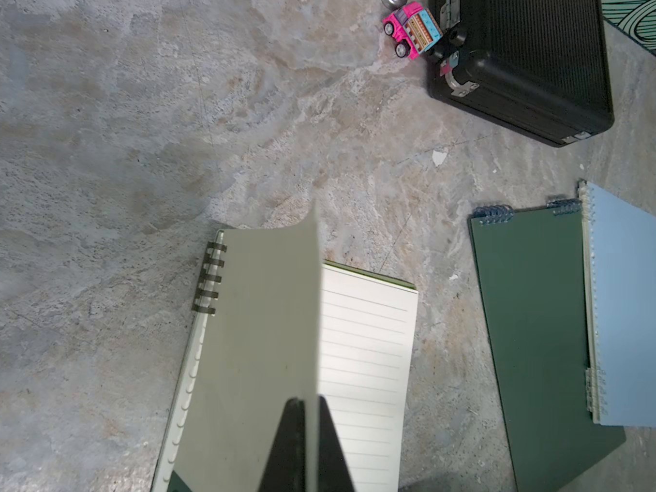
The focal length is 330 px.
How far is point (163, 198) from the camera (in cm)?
22.5
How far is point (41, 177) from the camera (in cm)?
20.0
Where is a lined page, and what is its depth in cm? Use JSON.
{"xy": [367, 307], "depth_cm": 27.3}
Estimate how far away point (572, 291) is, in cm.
37.7
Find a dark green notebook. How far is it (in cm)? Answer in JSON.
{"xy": [526, 245], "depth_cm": 35.7}
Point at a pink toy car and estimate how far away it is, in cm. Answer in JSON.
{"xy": [410, 25], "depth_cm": 30.2}
